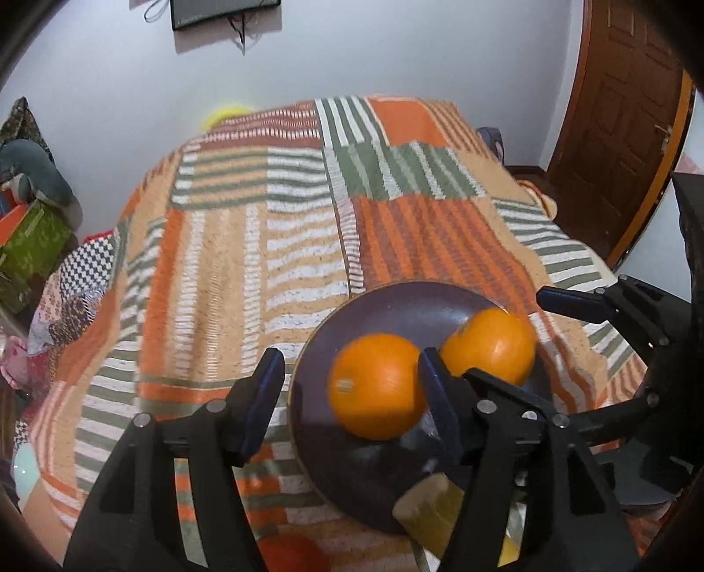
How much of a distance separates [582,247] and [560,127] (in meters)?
1.884

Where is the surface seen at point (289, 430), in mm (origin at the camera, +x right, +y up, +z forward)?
(-40, -93, 149)

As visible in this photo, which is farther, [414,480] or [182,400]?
[182,400]

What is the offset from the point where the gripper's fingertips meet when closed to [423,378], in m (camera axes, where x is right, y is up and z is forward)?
(0.029, -0.004, -0.027)

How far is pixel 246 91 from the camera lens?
81.2cm

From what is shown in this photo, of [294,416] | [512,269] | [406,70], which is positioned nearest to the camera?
[294,416]

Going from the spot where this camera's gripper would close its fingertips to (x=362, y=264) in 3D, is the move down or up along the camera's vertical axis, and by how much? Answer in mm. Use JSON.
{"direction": "up", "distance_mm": 53}

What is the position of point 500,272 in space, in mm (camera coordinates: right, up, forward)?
(150, 12, 245)

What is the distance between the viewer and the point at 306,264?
244mm

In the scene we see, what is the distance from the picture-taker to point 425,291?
0.211 metres

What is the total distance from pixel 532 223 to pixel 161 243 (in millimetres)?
459

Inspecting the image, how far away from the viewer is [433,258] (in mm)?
256

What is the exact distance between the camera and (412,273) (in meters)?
0.243

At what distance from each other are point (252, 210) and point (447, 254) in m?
0.212

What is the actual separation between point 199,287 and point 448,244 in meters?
0.248

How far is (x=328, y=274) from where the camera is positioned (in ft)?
0.777

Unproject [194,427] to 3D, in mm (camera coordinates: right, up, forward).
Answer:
(-46, -42, 61)

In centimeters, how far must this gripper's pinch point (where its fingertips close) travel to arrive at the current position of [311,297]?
10.1

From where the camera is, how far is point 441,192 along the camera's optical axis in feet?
1.065

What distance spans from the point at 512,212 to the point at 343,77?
99.4 cm

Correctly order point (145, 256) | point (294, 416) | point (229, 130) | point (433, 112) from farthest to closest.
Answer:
1. point (433, 112)
2. point (229, 130)
3. point (145, 256)
4. point (294, 416)

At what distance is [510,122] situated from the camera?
1282 mm

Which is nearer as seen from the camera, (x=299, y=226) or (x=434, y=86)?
(x=299, y=226)

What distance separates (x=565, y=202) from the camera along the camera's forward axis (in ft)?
4.807

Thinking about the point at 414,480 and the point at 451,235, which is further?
the point at 451,235

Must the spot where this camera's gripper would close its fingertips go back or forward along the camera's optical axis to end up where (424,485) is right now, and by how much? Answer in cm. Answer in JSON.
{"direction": "back", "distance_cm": 2.2}

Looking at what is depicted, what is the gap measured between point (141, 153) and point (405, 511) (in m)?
1.339
